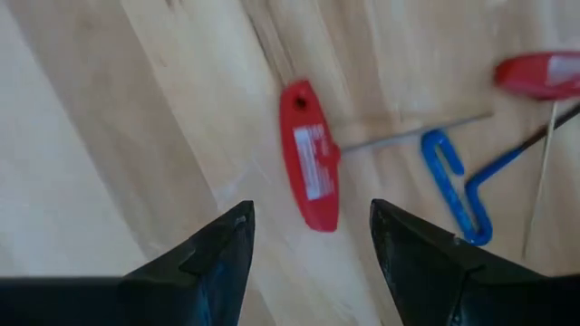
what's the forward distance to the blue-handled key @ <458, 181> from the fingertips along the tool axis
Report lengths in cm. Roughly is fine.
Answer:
6 centimeters
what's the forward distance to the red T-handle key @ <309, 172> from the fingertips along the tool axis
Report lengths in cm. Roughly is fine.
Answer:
4 centimeters
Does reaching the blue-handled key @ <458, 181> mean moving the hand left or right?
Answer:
Right
